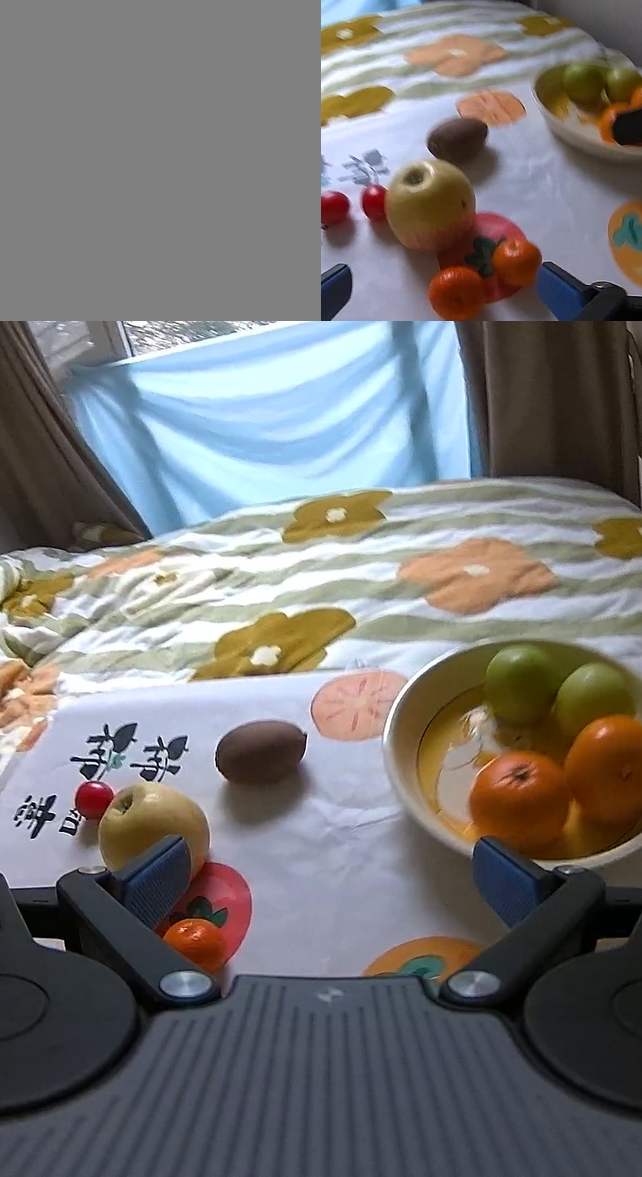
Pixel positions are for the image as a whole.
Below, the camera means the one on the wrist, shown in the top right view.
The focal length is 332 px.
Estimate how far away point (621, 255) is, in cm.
25.3
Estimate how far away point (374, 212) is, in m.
0.283
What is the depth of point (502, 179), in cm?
32.1
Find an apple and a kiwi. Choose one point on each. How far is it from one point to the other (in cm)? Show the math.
Apple: pixel (430, 209), depth ≈ 23.8 cm
Kiwi: pixel (458, 138), depth ≈ 32.4 cm
Gap across the image ≈ 7.0 cm
Depth gap = 32.4 − 23.8 = 8.6 cm
Straight-line distance = √(gap across the image² + depth gap²) = √(7.0² + 8.6²) = 11.1 cm
